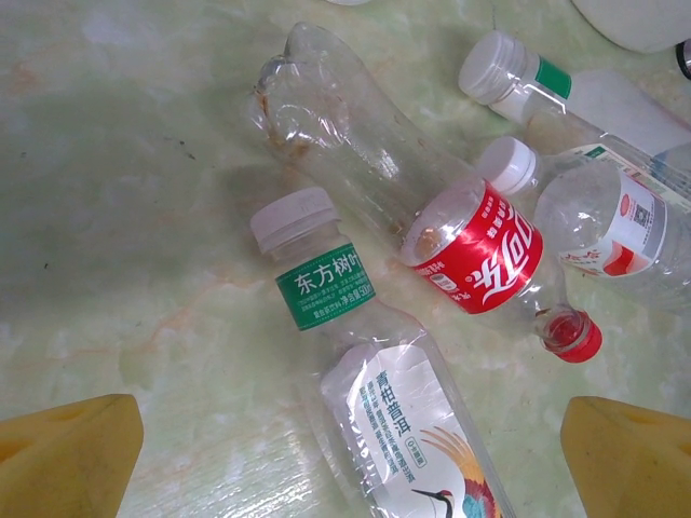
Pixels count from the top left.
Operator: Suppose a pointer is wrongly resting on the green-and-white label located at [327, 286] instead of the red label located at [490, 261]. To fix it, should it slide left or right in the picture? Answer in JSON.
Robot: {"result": "right"}
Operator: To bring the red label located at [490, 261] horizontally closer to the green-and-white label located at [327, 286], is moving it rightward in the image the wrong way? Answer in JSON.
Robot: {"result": "yes"}
